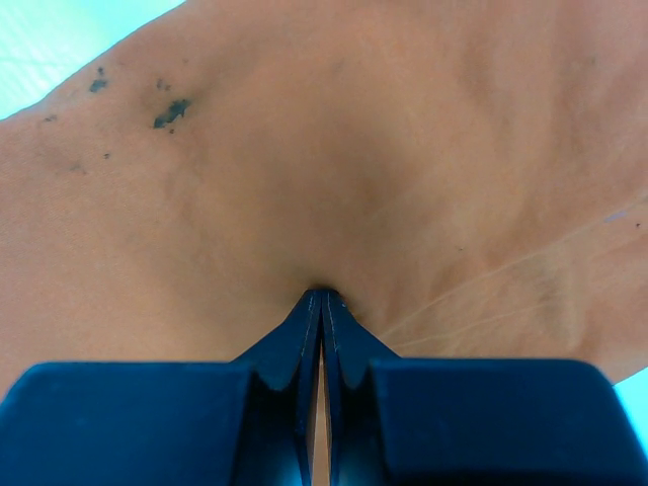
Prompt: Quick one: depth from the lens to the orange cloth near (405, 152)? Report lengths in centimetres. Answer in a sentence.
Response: The estimated depth of the orange cloth near (405, 152) from the camera is 12.8 cm.

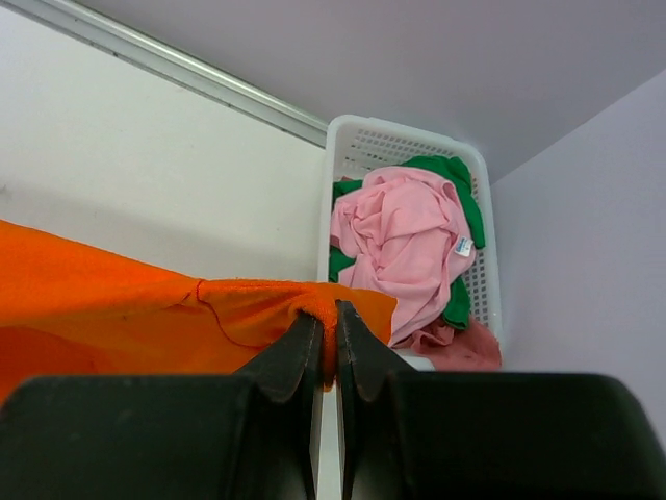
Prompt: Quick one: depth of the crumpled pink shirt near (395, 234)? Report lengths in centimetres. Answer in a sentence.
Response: The estimated depth of the crumpled pink shirt near (395, 234) from the camera is 53.4 cm.

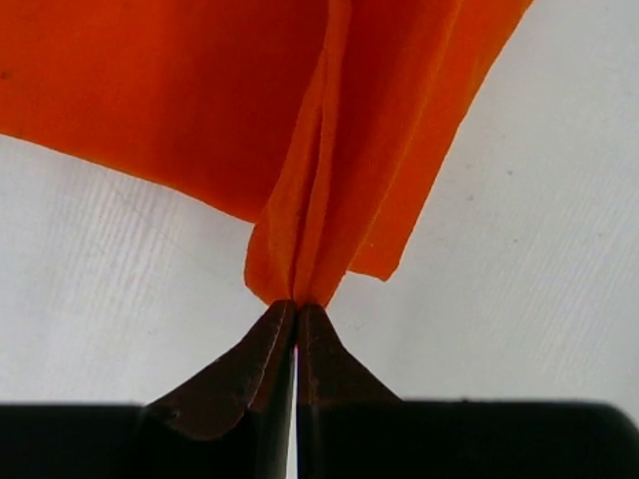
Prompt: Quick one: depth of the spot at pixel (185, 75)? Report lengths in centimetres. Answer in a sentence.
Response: The estimated depth of the spot at pixel (185, 75) from the camera is 23.5 cm.

